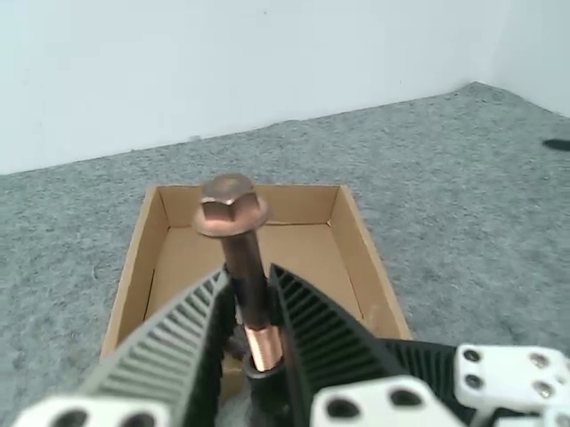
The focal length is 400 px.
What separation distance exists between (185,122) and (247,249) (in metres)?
0.48

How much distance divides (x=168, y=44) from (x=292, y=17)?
0.17m

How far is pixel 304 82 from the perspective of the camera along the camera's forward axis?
23.72 inches

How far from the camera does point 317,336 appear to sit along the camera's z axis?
0.299ft

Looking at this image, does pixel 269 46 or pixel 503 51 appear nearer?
pixel 269 46

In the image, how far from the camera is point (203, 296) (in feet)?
0.35

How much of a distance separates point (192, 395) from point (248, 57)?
1.733 ft

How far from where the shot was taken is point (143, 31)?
46.7 centimetres

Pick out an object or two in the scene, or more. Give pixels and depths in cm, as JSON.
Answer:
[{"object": "copper bolt", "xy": [233, 209], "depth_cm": 10.8}]

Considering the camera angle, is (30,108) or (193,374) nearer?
(193,374)

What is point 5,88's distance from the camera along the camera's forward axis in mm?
440

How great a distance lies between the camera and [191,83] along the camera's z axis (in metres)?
0.53

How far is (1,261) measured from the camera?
37.3 centimetres

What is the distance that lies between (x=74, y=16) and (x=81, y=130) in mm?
131

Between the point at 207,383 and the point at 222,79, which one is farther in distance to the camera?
the point at 222,79

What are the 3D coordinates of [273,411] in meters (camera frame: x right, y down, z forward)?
(-0.004, 0.069, 0.143)

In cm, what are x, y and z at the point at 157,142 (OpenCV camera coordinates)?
(-17.6, -10.1, 55.2)

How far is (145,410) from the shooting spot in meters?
0.07
